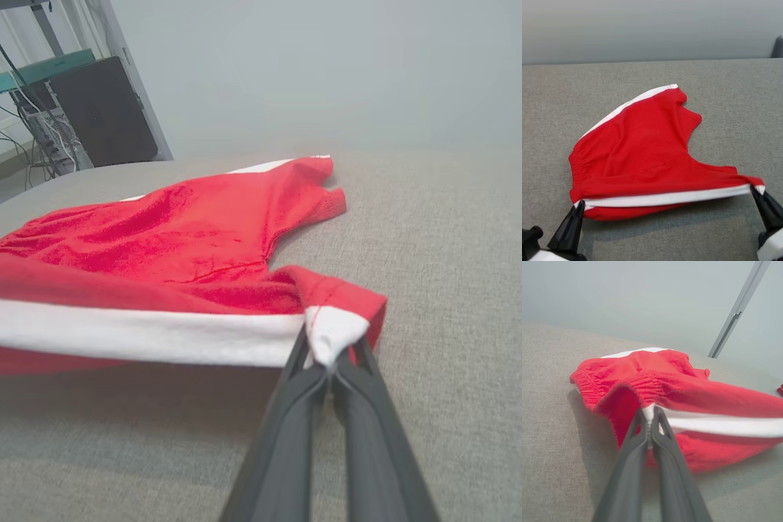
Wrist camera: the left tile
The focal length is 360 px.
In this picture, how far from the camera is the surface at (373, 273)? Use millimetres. 233 mm
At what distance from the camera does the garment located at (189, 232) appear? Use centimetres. 29.8 cm
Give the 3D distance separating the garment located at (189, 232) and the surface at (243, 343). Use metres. 0.188 m
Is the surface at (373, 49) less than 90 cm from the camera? Yep
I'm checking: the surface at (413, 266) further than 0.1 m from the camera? Yep
